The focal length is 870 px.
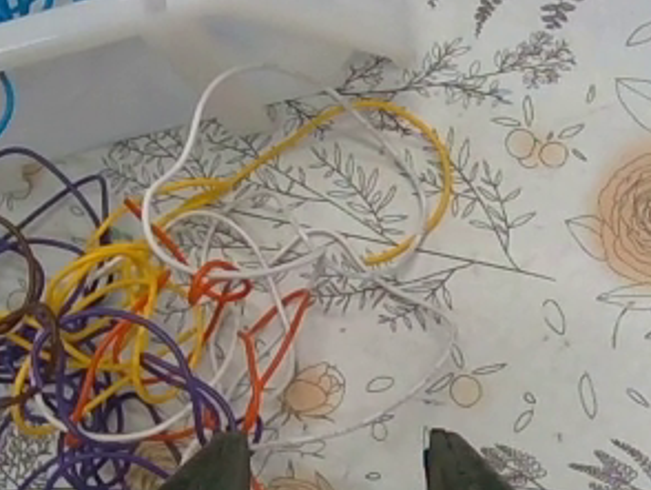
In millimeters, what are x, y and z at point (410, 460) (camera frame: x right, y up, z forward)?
(25, -63, 251)

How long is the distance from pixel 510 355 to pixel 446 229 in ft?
0.142

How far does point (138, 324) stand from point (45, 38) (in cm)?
8.7

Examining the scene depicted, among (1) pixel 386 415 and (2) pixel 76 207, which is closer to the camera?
(1) pixel 386 415

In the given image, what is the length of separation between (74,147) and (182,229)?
0.152ft

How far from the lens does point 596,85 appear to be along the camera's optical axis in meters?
0.267

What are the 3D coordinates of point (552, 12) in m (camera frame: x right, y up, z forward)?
(0.070, 0.071, 0.277)

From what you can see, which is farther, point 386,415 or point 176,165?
point 176,165

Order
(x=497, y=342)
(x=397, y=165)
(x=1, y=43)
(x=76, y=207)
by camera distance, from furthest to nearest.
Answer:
(x=76, y=207)
(x=397, y=165)
(x=497, y=342)
(x=1, y=43)

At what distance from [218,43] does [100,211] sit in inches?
3.63

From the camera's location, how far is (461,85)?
0.278 metres

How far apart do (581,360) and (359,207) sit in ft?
0.270

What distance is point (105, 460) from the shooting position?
10.33 inches

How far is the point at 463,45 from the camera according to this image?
0.924ft

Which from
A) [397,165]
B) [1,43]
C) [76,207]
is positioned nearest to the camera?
[1,43]

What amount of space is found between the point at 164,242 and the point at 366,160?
7.0 cm

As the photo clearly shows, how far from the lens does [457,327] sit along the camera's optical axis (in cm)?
25.8

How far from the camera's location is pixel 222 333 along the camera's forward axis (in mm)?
276

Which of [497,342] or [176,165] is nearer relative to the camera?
[497,342]

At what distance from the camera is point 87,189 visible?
0.994 ft

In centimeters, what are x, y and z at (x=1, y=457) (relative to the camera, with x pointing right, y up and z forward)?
(-10.8, -7.1, 28.5)

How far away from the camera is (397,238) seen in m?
0.270

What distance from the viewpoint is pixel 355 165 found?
0.919 ft
